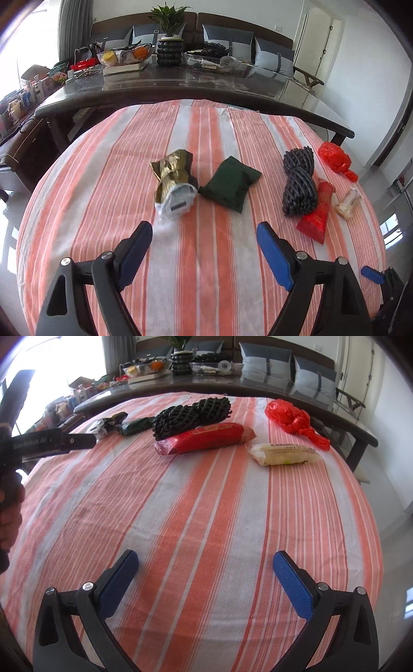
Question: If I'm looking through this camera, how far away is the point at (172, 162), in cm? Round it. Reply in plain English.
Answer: Estimated at 18cm.

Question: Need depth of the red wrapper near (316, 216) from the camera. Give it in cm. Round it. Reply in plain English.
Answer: Maybe 16cm.

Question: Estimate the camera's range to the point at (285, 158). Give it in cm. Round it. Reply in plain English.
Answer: About 22cm.

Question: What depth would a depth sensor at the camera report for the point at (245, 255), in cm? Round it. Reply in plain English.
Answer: Its depth is about 14cm.

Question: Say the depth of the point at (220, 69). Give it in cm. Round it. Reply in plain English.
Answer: 47cm or so.

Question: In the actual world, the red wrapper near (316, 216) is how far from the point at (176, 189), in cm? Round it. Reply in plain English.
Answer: Somewhere around 17cm.

